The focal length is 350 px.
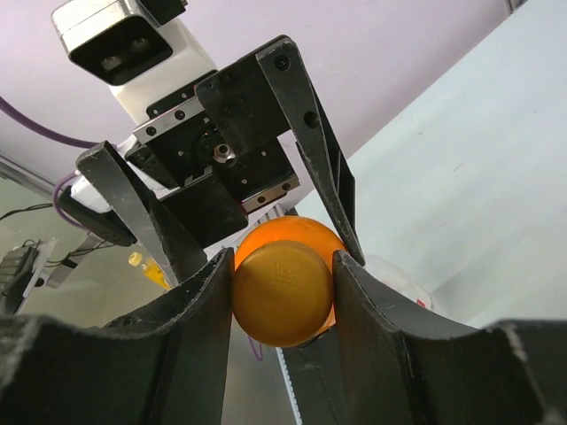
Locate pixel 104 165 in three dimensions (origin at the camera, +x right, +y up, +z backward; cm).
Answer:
(-10.3, 2.8, -19.5)

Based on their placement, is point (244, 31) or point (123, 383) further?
point (244, 31)

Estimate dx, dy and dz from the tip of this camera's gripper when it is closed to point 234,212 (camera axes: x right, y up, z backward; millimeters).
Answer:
(-36, 18, -95)

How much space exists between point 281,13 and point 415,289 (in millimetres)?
579

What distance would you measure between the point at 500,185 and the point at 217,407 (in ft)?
1.917

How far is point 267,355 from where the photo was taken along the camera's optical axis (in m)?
0.677

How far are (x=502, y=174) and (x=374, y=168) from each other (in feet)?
0.866

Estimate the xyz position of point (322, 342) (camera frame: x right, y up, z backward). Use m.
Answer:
(0.062, -0.222, -0.602)

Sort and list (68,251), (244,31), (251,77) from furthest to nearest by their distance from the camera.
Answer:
(68,251)
(244,31)
(251,77)

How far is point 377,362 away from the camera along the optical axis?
7.5 cm

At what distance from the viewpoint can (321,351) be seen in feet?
1.952

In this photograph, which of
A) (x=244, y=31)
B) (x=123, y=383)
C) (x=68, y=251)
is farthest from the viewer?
(x=68, y=251)

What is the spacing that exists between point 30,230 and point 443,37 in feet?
3.447

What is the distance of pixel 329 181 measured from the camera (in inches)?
7.29

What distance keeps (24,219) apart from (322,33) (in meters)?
0.772

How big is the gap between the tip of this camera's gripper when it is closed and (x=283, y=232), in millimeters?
20

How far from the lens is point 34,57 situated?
24.13 inches

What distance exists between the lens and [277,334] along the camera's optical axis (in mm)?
127

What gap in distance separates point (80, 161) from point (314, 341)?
52.1 cm

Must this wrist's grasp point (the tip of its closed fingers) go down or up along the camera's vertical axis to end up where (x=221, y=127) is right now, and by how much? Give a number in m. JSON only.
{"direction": "up", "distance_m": 0.070}

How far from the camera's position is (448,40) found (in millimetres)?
798

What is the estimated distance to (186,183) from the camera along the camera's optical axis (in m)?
0.230

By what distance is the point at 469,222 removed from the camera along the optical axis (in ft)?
1.808

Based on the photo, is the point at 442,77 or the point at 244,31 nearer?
the point at 244,31

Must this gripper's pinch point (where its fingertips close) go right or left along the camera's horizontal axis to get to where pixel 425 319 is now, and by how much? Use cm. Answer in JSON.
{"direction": "right", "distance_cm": 3.1}

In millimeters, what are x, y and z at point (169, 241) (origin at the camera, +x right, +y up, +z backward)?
(-70, -16, -206)

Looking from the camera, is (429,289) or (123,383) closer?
(123,383)
